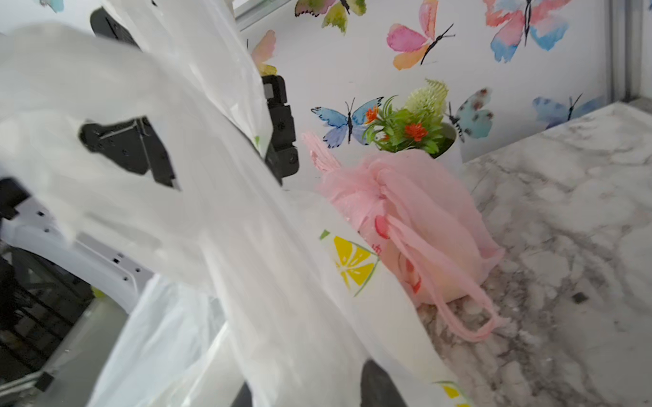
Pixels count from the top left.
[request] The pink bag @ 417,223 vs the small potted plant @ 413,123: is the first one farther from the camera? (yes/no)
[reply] No.
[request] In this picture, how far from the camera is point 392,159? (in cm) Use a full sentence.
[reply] In this image, the depth of point 392,159 is roughly 38.8 centimeters.
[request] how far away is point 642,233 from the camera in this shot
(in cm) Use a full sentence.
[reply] Relative to the camera, point 642,233 sits at a depth of 38.1 centimeters.
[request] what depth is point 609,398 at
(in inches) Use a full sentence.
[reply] Looking through the camera, point 609,398 is about 11.3 inches away.
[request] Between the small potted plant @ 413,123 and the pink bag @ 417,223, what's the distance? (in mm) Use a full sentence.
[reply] The segment joining the small potted plant @ 413,123 and the pink bag @ 417,223 has a length of 159 millimeters.
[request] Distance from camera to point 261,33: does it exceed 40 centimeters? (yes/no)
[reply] Yes.
